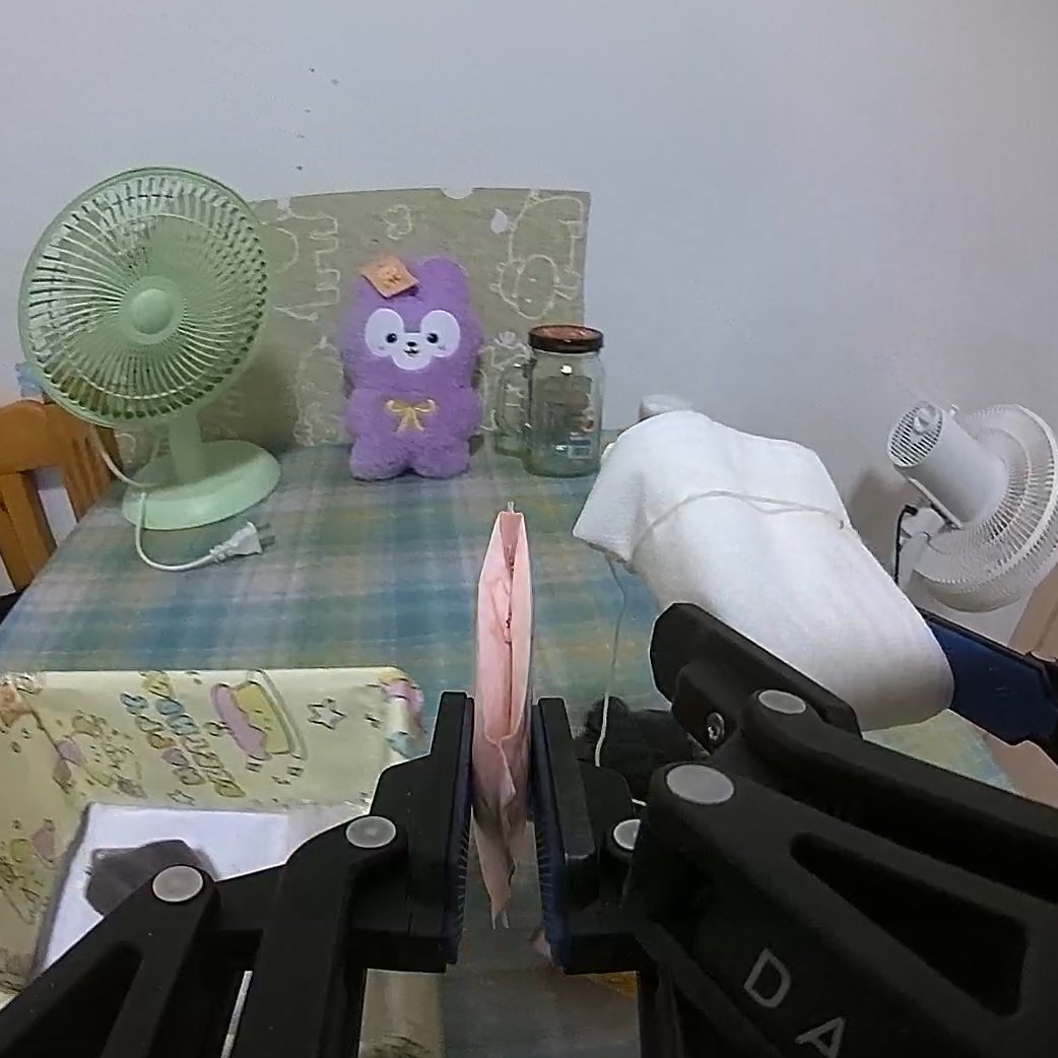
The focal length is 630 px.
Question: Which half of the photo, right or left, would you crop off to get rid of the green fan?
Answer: Left

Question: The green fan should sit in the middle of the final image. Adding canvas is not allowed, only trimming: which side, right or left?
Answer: Right

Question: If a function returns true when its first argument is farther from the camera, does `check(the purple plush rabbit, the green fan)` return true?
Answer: Yes

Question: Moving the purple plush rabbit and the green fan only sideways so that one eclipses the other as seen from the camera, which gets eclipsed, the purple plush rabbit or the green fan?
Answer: The purple plush rabbit

